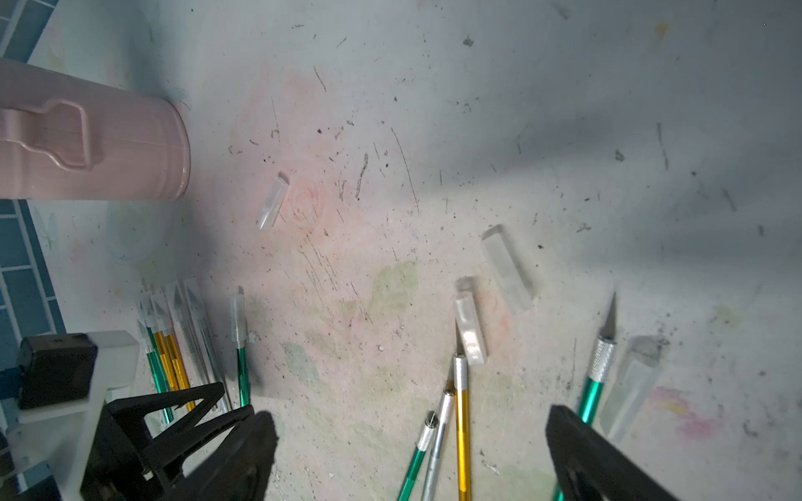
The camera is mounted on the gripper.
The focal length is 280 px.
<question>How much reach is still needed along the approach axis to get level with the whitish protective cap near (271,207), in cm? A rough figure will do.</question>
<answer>15 centimeters</answer>
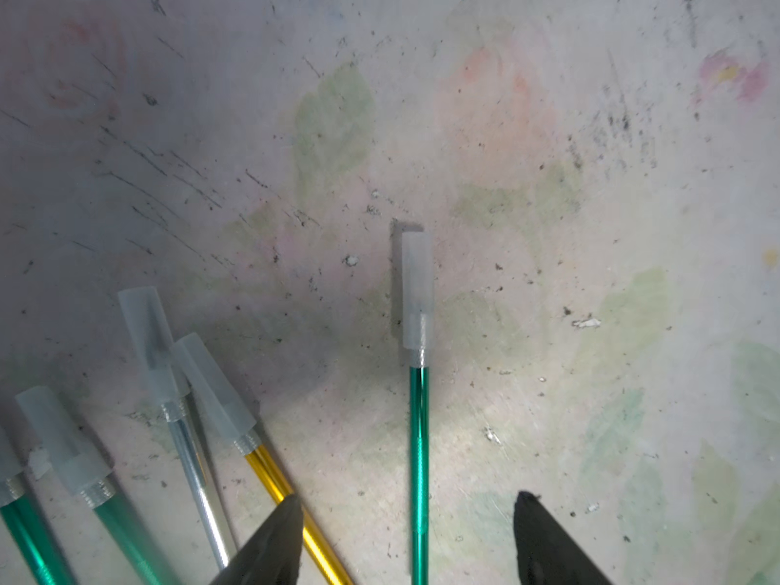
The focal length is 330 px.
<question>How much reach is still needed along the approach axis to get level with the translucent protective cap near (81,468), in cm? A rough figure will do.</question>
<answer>2 centimeters</answer>
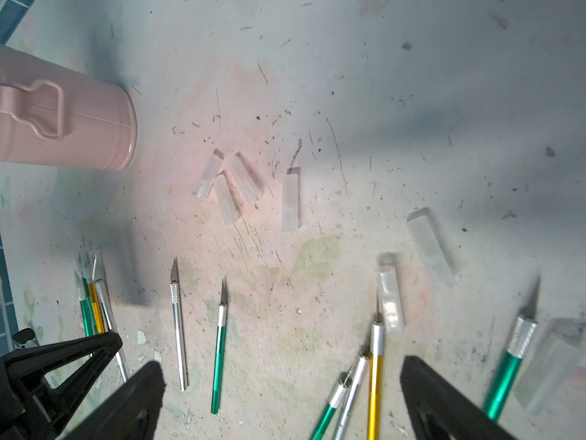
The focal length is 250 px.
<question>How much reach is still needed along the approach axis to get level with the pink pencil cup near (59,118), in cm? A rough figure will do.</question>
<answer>17 centimeters</answer>
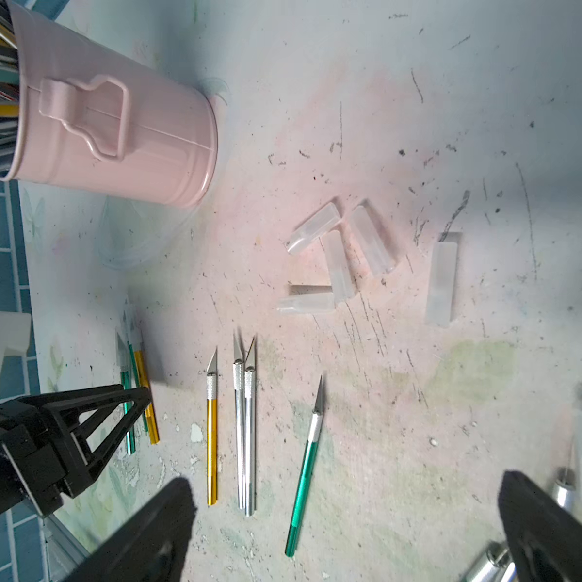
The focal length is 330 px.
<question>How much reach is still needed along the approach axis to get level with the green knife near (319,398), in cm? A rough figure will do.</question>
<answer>11 centimeters</answer>
